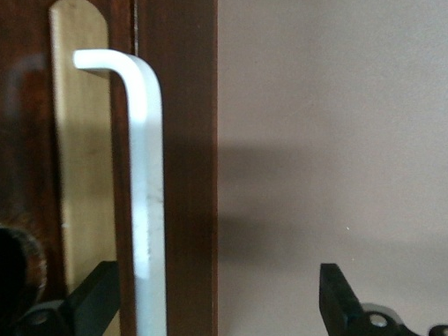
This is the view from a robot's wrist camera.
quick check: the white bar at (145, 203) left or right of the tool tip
left

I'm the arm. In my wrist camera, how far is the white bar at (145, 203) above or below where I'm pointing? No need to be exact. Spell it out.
five centimetres up

